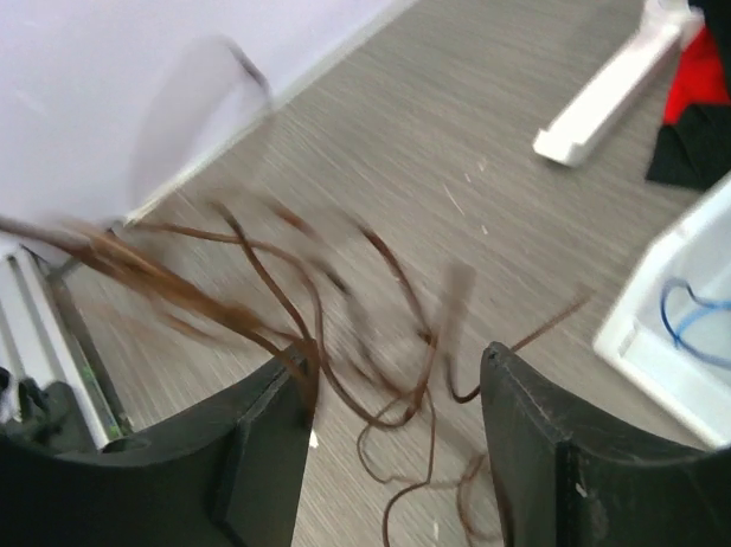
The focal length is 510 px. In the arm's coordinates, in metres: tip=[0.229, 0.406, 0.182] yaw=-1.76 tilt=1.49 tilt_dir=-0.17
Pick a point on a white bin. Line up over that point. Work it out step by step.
White bin: pixel (706, 253)
Spot straight below the gripper: (486, 492)
Gap right in the picture ~ 0.133 m
Gap up in the picture ~ 0.097 m
Picture right, in the arm's axes = (cos(yaw), sin(yaw)) = (cos(-1.76), sin(-1.76)) = (-0.188, -0.982)
Picture up, in the arm's axes = (-sin(yaw), cos(yaw)) = (0.982, -0.188)
Move = gap right * picture right + gap up * picture up = 0.133 * (-0.188, -0.982) + 0.097 * (0.982, -0.188) = (0.070, -0.149) m
Goal = tip + move = (0.229, 0.406) + (0.070, -0.149) = (0.299, 0.257) m
Length of the move = sqrt(0.070**2 + (-0.149)**2) = 0.165 m
Lined up already (within 0.02 m)? 0.165 >= 0.02, so no
